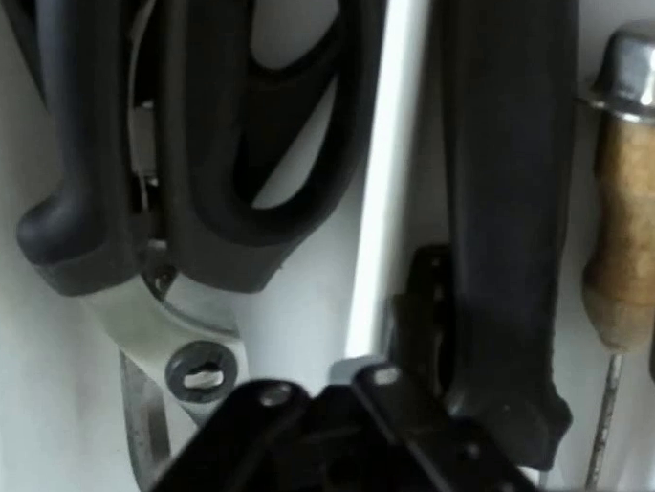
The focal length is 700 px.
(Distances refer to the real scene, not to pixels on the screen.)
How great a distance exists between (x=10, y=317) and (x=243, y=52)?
8.5 centimetres

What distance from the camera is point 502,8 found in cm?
14.2

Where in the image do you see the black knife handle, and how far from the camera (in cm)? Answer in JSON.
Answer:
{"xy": [513, 149], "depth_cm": 14.9}

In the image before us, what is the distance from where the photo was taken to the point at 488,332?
161mm

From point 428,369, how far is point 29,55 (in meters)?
0.108

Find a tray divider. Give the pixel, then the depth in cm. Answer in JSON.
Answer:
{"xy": [392, 121], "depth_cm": 14.7}

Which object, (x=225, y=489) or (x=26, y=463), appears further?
(x=26, y=463)

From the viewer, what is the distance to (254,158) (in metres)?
0.180

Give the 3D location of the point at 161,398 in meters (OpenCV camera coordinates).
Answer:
(-0.047, 0.044, 0.208)

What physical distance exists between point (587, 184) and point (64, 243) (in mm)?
125

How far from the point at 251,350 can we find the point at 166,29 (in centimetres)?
9.5

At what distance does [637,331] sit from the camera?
17.3 centimetres

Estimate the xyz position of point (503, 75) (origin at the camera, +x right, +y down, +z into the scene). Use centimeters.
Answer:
(3.7, -3.6, 14.6)

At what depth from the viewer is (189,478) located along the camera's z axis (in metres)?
0.098

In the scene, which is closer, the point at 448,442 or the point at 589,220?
the point at 448,442

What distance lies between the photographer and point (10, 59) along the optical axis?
0.159 meters

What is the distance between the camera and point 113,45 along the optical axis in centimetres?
14.1

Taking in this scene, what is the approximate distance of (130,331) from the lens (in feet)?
0.592

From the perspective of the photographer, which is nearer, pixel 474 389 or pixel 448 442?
pixel 448 442
